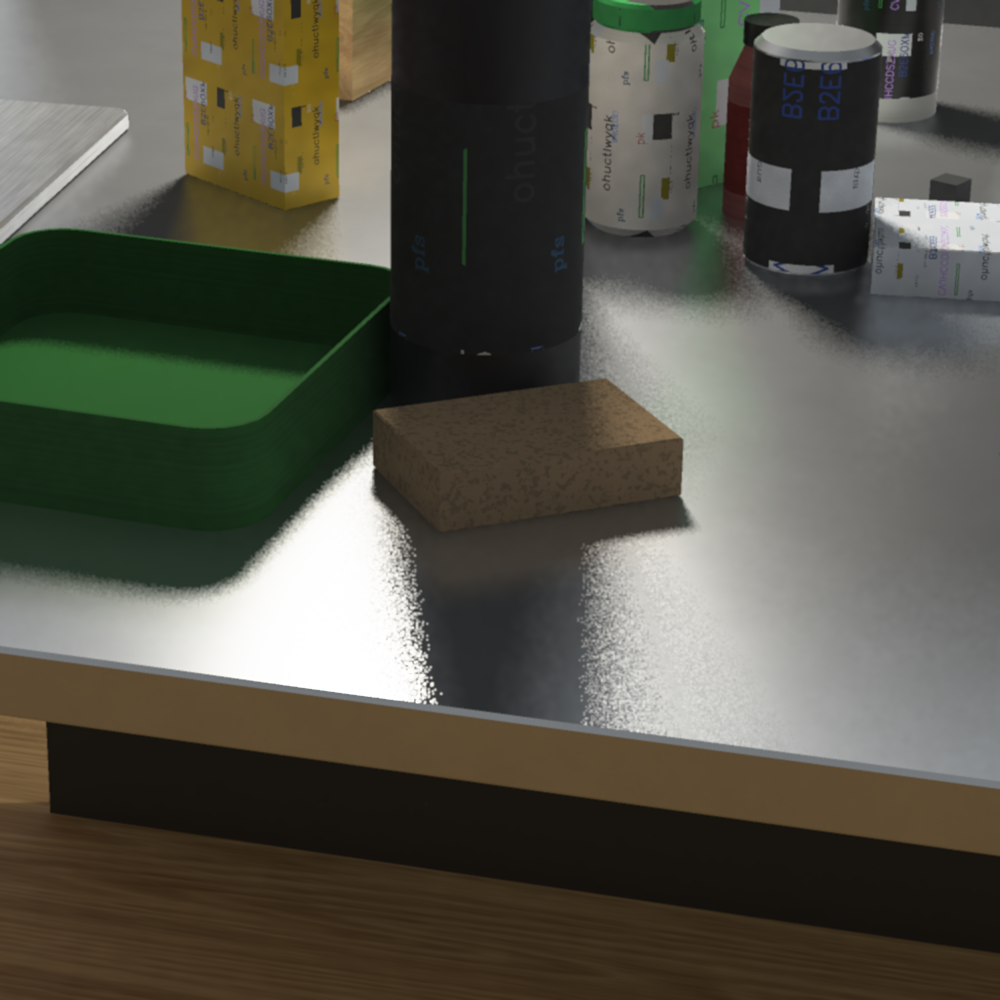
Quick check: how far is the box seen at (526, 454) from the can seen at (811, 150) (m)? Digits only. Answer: 0.3
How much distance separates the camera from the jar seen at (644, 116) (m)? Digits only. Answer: 1.6
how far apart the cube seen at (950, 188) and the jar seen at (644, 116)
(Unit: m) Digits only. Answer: 0.2
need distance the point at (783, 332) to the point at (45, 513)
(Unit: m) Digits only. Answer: 0.4
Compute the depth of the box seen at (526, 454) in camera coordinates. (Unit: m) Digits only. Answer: 1.3
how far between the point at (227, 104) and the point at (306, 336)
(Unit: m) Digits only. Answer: 0.3
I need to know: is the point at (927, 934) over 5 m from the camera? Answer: No.
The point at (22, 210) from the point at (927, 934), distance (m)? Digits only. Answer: 1.1
